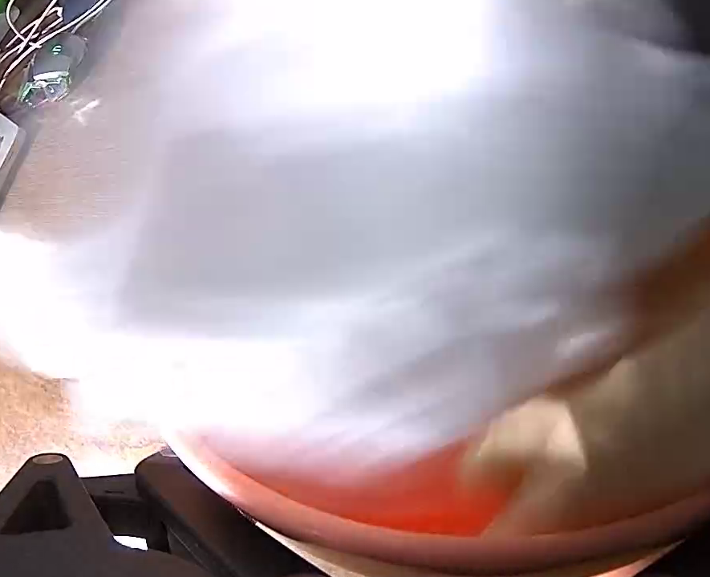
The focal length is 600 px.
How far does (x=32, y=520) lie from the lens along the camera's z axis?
0.082 metres

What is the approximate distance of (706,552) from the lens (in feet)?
0.197

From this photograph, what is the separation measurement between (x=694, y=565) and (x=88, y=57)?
530 mm

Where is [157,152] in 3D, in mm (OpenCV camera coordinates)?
(-117, -77, 329)

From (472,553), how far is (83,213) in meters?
0.358

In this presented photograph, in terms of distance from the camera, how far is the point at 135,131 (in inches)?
13.98

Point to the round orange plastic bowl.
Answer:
[388,514]

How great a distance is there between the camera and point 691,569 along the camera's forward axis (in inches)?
2.27

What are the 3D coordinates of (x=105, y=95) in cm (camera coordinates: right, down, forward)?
(-19.2, -13.8, 40.2)

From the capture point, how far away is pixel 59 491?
3.31 inches

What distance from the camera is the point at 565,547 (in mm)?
67

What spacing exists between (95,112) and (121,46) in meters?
0.063

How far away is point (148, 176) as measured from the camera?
325 mm

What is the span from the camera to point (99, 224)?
0.342 metres
